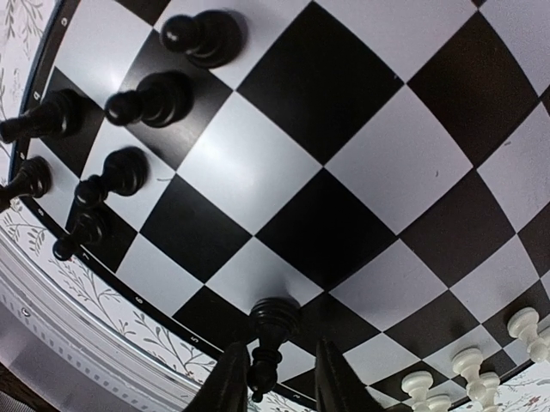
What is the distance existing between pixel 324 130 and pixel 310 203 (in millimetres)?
22

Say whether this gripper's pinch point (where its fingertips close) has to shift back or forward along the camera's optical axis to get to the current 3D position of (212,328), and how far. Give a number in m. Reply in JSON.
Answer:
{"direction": "forward", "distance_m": 0.024}

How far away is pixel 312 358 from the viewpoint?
0.12 metres

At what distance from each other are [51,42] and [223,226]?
0.304 ft

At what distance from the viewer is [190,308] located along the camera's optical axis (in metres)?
0.11

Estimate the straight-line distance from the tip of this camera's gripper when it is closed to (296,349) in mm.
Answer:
25

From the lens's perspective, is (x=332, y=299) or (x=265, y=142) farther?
(x=332, y=299)

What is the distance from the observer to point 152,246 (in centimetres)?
10.2

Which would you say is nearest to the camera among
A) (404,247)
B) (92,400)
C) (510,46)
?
(510,46)

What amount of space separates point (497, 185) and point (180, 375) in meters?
0.21

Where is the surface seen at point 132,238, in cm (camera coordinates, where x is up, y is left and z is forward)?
(-1.3, 5.4, 10.2)

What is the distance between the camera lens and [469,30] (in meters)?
0.06

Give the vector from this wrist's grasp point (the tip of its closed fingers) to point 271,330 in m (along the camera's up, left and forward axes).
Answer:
(0.008, 0.003, 0.003)

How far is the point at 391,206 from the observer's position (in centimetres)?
8.1

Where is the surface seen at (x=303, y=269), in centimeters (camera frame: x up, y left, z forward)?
(-2.1, -0.9, 9.5)

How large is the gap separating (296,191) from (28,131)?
85mm

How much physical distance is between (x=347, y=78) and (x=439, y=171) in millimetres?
36

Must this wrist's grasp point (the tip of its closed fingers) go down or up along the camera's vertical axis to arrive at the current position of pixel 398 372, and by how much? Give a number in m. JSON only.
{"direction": "down", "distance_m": 0.027}

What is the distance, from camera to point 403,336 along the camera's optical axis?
4.05 inches

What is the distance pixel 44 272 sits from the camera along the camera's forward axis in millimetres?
157

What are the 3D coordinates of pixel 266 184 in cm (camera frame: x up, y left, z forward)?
(0.6, 0.3, 8.4)

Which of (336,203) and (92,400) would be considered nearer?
(336,203)

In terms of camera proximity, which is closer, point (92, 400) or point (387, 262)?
point (387, 262)

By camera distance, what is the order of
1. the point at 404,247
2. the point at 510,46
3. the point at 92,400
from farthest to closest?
the point at 92,400, the point at 404,247, the point at 510,46

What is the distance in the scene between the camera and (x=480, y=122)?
0.214 feet

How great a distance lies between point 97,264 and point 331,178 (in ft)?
0.35

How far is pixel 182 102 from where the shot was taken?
0.07m
